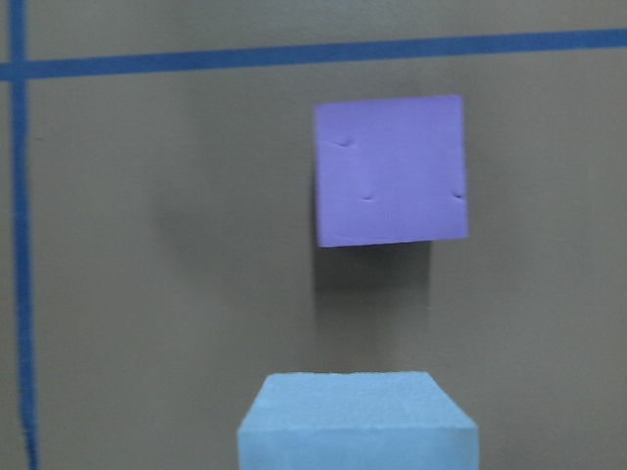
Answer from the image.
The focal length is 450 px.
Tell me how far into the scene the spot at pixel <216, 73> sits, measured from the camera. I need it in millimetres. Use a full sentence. Measured from the camera, the spot at pixel <216, 73> is 244 mm away.
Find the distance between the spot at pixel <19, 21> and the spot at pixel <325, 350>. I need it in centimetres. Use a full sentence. The actual distance between the spot at pixel <19, 21> and the spot at pixel <325, 350> is close to 24.6 cm.
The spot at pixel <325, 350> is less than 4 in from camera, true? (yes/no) No
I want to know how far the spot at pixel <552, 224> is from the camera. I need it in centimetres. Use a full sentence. From where the picture was taken, the spot at pixel <552, 224> is about 24.5 cm away.
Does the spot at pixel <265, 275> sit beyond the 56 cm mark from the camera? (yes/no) No
